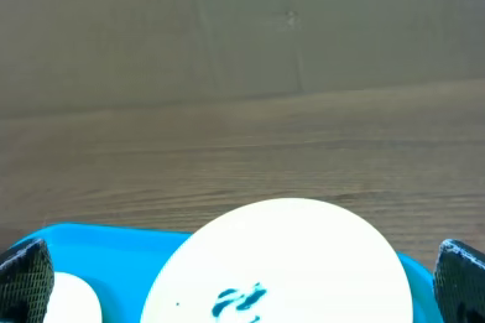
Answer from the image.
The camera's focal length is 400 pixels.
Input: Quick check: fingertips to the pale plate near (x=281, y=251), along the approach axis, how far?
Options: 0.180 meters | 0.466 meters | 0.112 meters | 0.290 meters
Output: 0.180 meters
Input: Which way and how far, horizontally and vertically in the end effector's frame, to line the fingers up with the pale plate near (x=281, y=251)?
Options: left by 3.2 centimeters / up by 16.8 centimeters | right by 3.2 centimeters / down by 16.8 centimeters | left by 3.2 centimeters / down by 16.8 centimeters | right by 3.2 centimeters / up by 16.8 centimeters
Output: right by 3.2 centimeters / down by 16.8 centimeters
